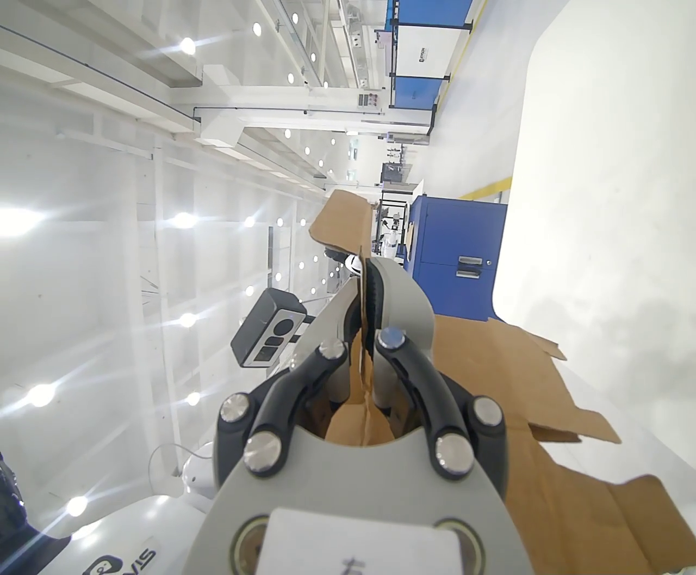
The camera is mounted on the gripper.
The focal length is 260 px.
Pick the farther one: the spot at (328, 277) or the carton seen at (348, 229). Answer: Farther: the spot at (328, 277)
Please tell me the depth of the spot at (162, 65) as seen from the camera. Answer: Close to 3.34 metres.
Distance to the spot at (84, 298) exceeds distance to the spot at (496, 454) by how much? Answer: The spot at (84, 298) sits 2.86 metres further back.
What distance separates the spot at (178, 317) from the camera? Answer: Estimated at 4.10 metres.
How far is the carton seen at (348, 229) located from the spot at (173, 190)? Answer: Best guess: 5.01 metres.
Is the distance from the camera to the spot at (173, 190) greater than the distance to the spot at (247, 262)? Yes or no? Answer: No.
Quick check: how far is the spot at (178, 317) from the spot at (84, 298)? Answer: 1.32 metres
